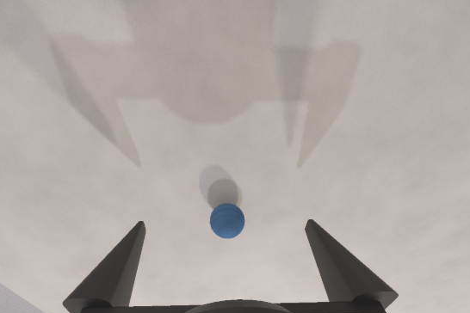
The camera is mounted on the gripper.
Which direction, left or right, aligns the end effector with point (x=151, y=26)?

left

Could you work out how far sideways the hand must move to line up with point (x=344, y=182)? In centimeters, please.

right: 9.2

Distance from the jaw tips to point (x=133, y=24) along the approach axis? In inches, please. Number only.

1.5

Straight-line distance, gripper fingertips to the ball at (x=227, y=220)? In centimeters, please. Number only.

1.1

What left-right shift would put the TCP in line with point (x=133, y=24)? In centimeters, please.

left: 4.6

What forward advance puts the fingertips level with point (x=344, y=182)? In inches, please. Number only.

1.3

